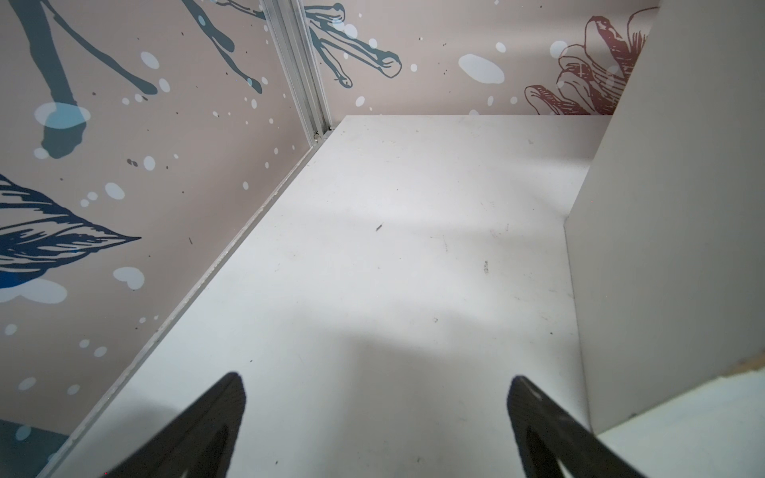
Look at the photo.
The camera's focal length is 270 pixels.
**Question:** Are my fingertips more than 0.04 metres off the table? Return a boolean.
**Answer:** True

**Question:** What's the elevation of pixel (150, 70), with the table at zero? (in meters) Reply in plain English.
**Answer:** Its height is 0.136 metres.

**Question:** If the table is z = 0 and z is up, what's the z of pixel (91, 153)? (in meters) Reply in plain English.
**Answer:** Its height is 0.105 metres.

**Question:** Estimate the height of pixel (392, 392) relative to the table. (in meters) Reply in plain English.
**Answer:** It's 0.000 metres up.

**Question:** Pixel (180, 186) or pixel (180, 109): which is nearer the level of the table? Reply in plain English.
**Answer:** Pixel (180, 186) is lower.

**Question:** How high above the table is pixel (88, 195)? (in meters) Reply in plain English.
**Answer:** It's 0.083 metres up.

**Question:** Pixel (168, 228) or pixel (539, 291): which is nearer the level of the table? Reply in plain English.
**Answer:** Pixel (539, 291) is lower.

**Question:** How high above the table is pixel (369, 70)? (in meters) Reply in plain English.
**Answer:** It's 0.054 metres up.

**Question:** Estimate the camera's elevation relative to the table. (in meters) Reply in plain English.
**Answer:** It's 0.182 metres up.

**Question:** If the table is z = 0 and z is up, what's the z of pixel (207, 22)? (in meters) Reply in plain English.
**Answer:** Its height is 0.153 metres.

